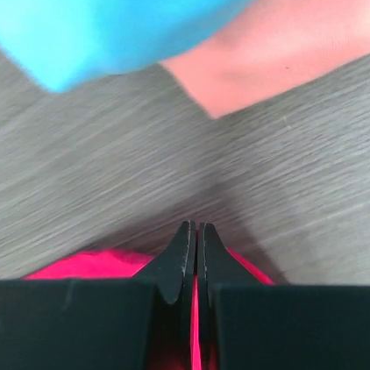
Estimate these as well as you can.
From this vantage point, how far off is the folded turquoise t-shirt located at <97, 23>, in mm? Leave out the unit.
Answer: 116
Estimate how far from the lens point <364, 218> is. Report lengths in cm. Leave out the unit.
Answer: 17.5
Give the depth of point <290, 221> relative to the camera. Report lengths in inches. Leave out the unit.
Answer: 7.3
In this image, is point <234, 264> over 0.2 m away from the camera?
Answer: No
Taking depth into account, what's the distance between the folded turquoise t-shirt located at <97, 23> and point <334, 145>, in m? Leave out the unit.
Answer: 0.122
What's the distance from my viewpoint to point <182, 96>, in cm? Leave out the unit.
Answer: 18.2
